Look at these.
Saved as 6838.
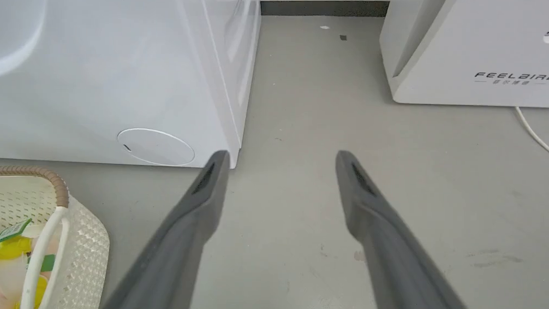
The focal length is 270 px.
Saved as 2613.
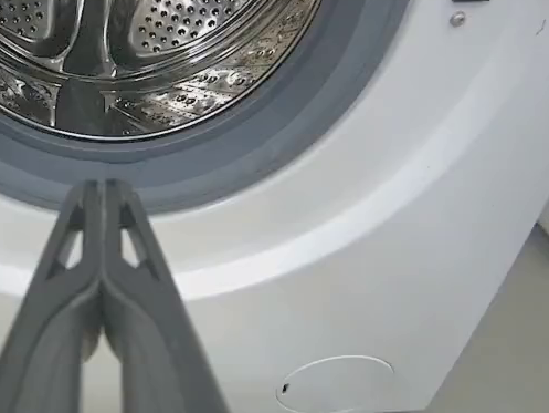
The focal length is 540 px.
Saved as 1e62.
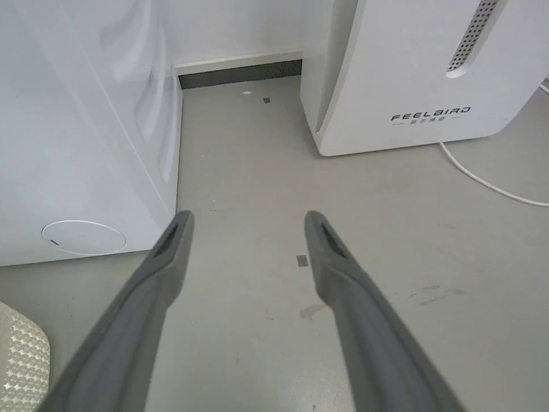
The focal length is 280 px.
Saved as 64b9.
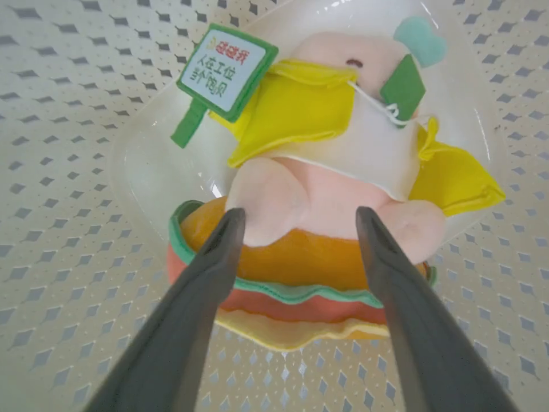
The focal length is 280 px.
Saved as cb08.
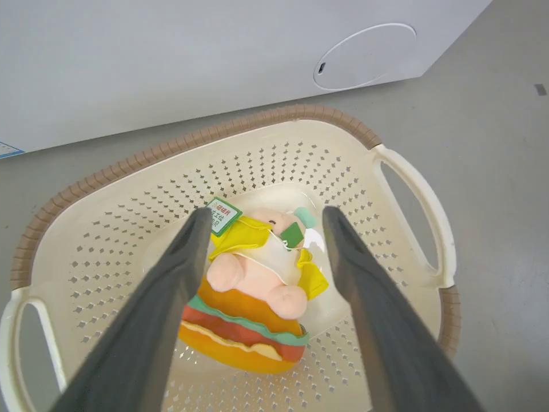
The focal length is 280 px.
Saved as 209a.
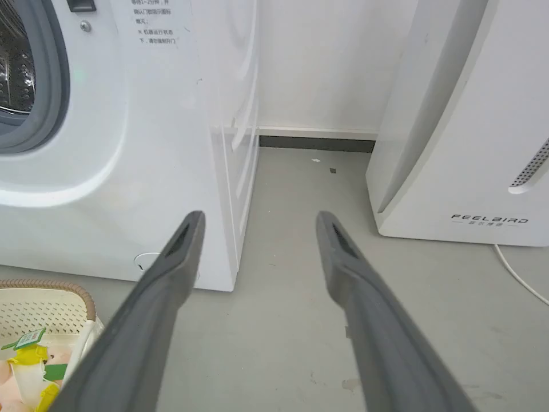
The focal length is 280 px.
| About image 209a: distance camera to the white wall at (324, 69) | 29 inches |
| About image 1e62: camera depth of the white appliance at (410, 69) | 18 inches |
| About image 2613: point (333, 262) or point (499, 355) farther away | point (499, 355) |
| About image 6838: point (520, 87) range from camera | 19 inches |
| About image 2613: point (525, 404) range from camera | 28 inches |
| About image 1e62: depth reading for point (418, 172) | 23 inches |
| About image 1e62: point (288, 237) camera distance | 20 inches |
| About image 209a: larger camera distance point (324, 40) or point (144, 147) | point (324, 40) |
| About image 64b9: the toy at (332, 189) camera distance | 5 inches |
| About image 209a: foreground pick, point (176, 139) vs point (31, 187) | point (176, 139) |
